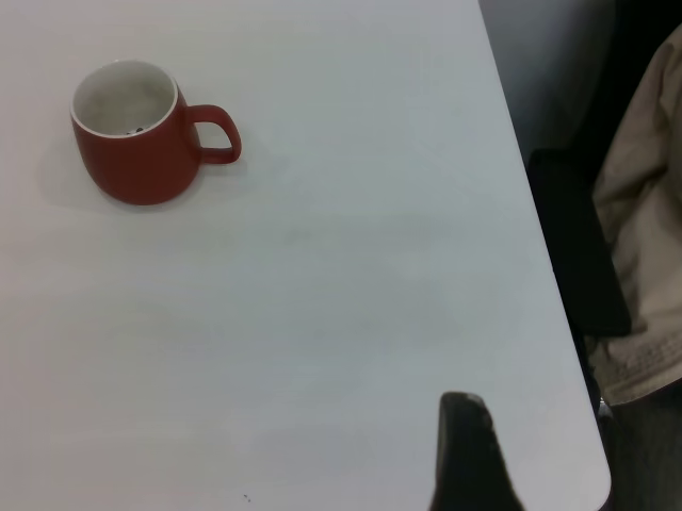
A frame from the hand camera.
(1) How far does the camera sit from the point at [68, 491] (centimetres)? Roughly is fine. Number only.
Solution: 41
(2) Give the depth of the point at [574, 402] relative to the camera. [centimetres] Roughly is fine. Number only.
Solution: 45
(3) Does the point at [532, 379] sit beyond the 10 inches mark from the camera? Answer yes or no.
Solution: Yes
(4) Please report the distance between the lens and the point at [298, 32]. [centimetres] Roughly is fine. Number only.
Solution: 61
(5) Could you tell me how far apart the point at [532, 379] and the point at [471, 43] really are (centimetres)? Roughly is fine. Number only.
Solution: 32
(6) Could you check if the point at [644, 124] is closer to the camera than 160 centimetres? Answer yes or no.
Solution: Yes
